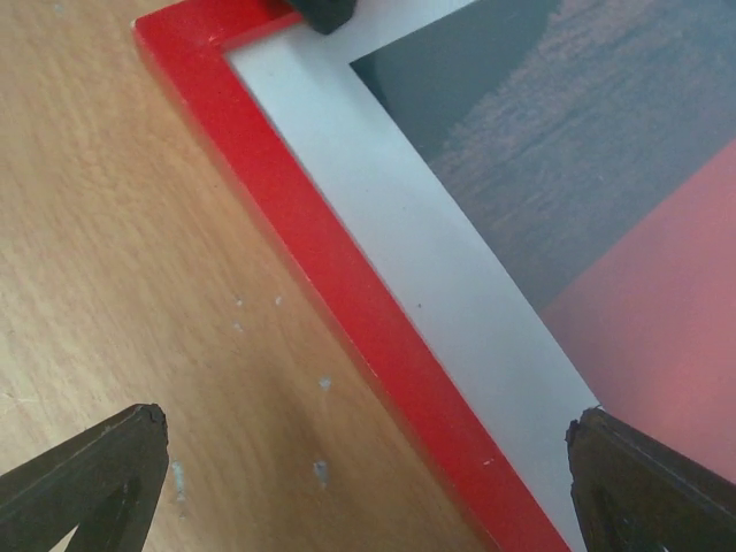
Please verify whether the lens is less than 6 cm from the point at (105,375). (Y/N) N
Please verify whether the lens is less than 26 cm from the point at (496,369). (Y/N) Y
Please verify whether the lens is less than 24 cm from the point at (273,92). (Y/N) Y
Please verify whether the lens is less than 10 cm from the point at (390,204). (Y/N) N
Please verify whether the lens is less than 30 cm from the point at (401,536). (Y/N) Y
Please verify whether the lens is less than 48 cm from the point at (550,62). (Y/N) Y
